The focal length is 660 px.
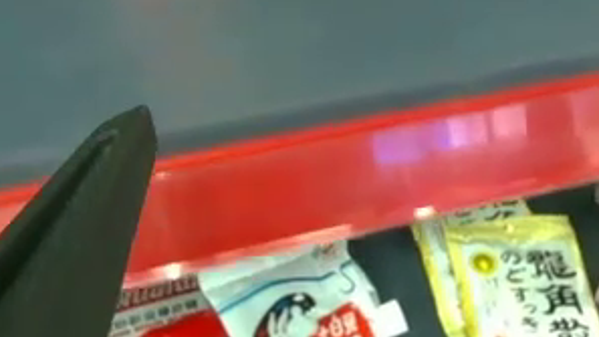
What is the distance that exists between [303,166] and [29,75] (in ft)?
0.349

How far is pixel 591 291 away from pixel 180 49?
1.676 feet

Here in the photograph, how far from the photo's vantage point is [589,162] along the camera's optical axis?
0.751ft

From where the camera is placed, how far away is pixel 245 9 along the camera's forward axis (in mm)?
263

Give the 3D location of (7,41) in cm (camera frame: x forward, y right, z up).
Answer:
(26.1, -10.9, 4.8)

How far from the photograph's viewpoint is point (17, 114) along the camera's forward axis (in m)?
0.230

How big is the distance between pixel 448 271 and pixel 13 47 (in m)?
0.469

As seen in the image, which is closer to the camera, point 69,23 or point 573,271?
point 69,23

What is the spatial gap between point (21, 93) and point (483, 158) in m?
0.161

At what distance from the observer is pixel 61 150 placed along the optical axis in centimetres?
21.5

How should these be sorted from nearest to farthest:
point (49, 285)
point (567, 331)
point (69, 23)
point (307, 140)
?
point (49, 285)
point (307, 140)
point (69, 23)
point (567, 331)

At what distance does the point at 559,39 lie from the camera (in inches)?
9.16

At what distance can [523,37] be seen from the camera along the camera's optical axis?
236mm

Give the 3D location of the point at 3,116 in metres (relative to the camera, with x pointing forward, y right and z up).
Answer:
(0.230, -0.097, 0.017)

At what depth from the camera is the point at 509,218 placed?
65.5 centimetres

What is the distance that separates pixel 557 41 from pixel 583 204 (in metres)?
0.497

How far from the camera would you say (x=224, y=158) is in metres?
0.211

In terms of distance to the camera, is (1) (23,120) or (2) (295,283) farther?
(2) (295,283)

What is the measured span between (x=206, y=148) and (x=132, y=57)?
0.186 ft

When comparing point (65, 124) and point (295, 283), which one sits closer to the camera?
point (65, 124)

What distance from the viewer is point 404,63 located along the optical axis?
23.0cm

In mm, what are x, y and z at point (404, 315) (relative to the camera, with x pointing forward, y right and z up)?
(617, 101, -139)

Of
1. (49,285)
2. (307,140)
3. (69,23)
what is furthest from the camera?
(69,23)
